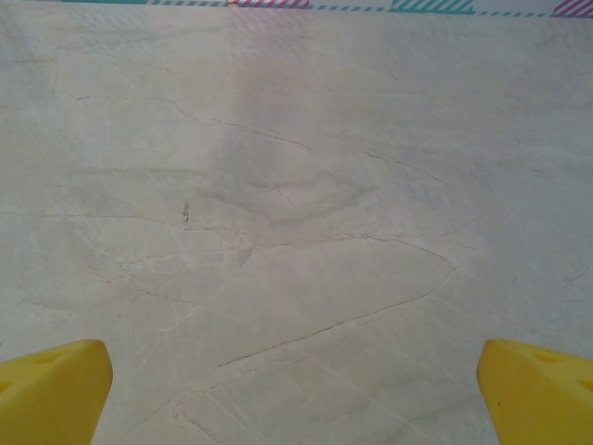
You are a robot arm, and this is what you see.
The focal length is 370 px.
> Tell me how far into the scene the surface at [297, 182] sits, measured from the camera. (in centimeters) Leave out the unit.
21.0
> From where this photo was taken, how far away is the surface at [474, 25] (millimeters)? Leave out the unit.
347
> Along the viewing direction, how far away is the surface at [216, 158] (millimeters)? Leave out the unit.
220
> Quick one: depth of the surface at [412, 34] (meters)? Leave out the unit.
0.331
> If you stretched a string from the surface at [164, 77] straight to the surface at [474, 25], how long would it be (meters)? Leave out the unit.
0.294
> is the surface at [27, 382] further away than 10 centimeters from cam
no
